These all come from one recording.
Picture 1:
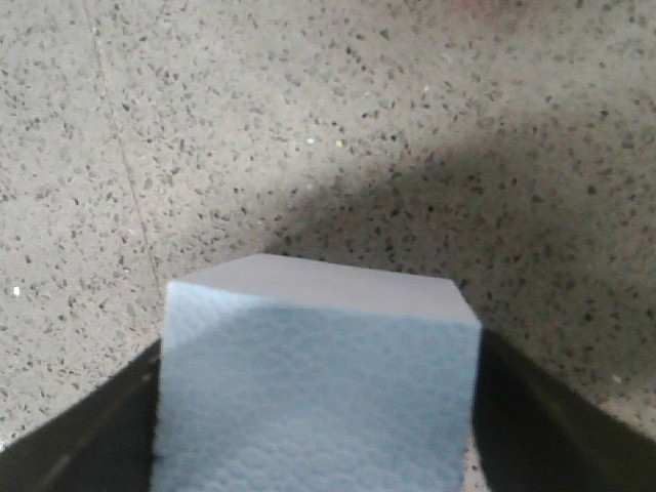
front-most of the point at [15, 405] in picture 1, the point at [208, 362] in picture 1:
the point at [208, 362] in picture 1
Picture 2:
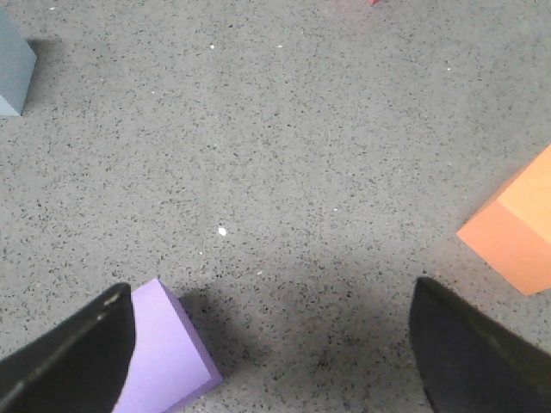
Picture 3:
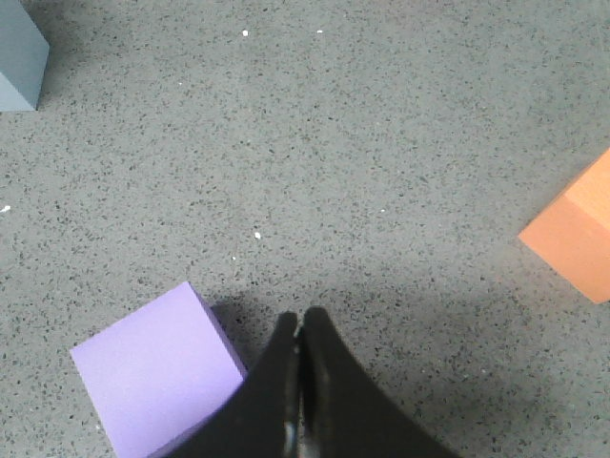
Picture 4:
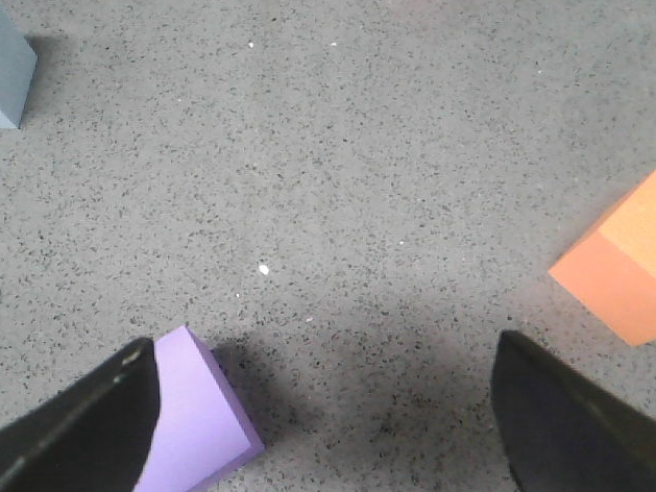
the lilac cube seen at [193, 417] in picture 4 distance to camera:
8.4 inches
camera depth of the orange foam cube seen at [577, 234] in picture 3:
10.0 inches
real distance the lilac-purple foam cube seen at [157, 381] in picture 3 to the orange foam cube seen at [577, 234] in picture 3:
8.9 inches
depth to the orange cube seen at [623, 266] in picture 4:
9.8 inches
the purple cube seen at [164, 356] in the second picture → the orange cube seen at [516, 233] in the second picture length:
8.2 inches
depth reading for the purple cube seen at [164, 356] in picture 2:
8.3 inches
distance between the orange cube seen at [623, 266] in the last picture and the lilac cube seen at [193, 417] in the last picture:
8.2 inches
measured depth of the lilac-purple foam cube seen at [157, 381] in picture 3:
8.3 inches
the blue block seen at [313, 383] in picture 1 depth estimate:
3.7 inches
